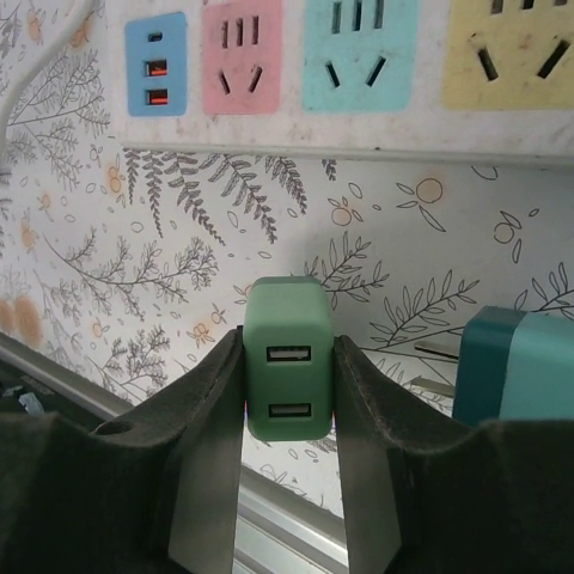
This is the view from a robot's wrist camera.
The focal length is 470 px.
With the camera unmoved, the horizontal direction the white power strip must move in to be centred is left.
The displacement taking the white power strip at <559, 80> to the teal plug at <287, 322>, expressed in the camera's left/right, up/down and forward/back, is 5.8 cm left, 5.3 cm down and 3.0 cm forward.
